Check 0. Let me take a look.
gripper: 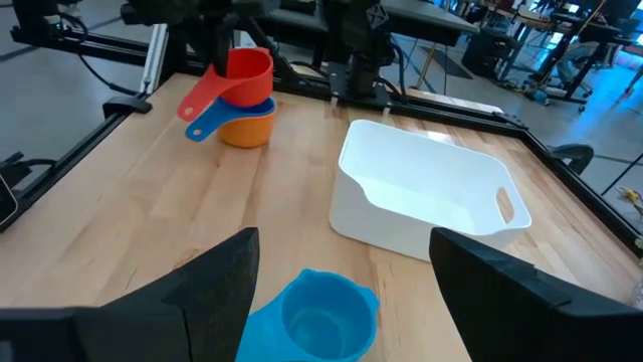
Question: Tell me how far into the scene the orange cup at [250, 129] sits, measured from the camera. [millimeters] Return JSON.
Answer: {"result_mm": 439}

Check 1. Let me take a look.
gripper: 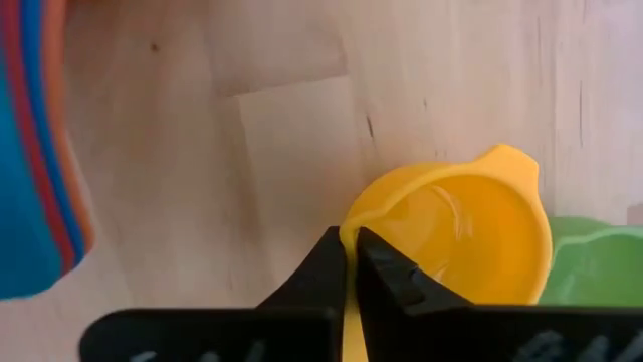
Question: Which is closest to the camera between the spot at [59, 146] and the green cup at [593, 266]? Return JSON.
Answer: {"result": "spot at [59, 146]"}

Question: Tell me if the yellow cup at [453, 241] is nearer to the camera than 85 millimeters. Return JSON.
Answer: {"result": false}

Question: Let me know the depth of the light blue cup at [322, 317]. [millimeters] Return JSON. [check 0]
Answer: {"result_mm": 273}

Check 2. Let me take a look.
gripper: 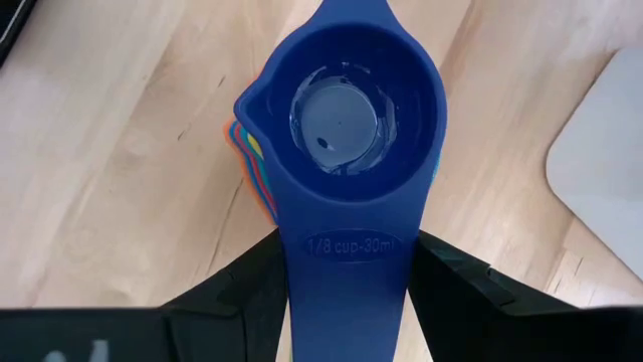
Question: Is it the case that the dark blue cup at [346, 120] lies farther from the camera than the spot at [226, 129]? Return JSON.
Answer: {"result": false}

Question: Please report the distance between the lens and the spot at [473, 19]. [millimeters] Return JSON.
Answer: {"result_mm": 200}

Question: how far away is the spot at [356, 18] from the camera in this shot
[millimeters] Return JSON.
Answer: {"result_mm": 77}

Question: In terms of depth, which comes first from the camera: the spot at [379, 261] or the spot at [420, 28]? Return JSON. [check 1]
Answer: {"result": "spot at [379, 261]"}

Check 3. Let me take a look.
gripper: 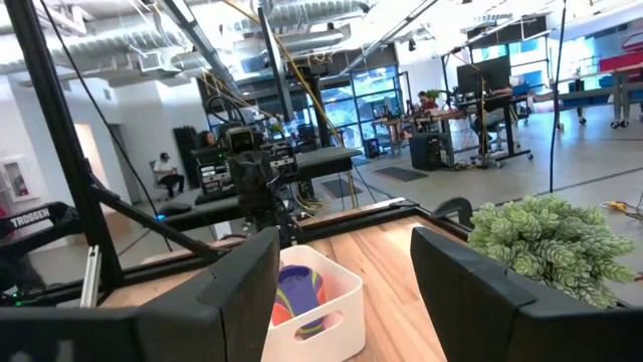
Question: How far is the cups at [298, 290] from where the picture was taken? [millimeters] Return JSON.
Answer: {"result_mm": 404}

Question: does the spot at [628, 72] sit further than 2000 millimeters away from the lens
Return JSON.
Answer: {"result": true}

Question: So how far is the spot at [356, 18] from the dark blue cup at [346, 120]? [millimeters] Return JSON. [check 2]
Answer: {"result_mm": 27}

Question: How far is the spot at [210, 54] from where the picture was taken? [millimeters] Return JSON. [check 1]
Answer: {"result_mm": 102}

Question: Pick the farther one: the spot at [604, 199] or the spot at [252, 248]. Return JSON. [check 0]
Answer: {"result": "spot at [604, 199]"}

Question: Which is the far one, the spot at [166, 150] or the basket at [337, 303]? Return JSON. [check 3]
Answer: {"result": "spot at [166, 150]"}

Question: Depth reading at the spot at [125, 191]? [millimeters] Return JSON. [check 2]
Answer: {"result_mm": 156}

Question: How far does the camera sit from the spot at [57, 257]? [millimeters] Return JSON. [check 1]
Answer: {"result_mm": 100}

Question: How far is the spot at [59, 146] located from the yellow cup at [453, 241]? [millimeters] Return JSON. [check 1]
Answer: {"result_mm": 140}

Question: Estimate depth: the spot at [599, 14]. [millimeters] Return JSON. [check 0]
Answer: {"result_mm": 3365}

